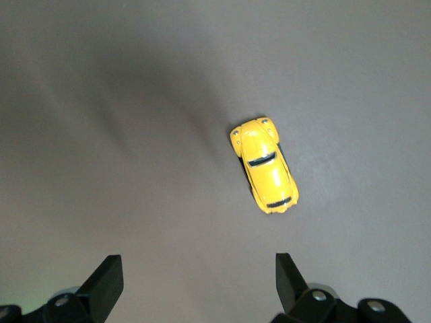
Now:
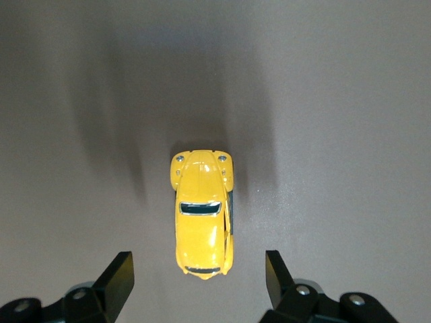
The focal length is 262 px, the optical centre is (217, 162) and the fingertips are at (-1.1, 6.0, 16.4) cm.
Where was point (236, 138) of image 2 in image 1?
[267, 105]
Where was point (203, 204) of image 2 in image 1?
[263, 157]
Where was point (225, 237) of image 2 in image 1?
[287, 173]
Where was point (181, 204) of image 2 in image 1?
[248, 162]
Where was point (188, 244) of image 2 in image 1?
[263, 188]
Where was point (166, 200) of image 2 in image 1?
[235, 167]
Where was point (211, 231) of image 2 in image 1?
[275, 173]
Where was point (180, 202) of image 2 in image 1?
[247, 161]
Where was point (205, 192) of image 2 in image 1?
[262, 149]
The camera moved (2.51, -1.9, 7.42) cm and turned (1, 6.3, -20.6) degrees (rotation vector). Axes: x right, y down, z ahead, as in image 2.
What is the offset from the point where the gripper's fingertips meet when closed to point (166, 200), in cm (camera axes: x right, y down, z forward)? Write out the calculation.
Match in image 1: (235, 167)
Lens distortion: small
Corrected for the turn = (235, 167) rotated by (-1, -6.3, 20.6) degrees = (203, 172)
Parallax in x = 203 - 166 = 37 px
Pixels from centre = 203 - 217 = -14 px
Depth = (focal length · move right - pixels from centre · move ahead) / parallax = (262 · 2.51 - (-14) · 7.42) / 37 = (657.62 - (-103.88)) / 37 = 761.5 / 37 = 20.6 cm
Right of the camera = (x - centre x) · depth / focal length = (166 - 217) · 20.6 / 262 = -4.0 cm
Down from the camera = (y - centre y) · depth / focal length = (200 - 162) · 20.6 / 262 = 3.0 cm
From the fingertips = (right, down, depth) - fingertips = (-4.0, 3.0, 20.6) - (-1.1, 6.0, 16.4) = (-2.9, -3.0, 4.2) cm
Is that point where the fingertips would close? no
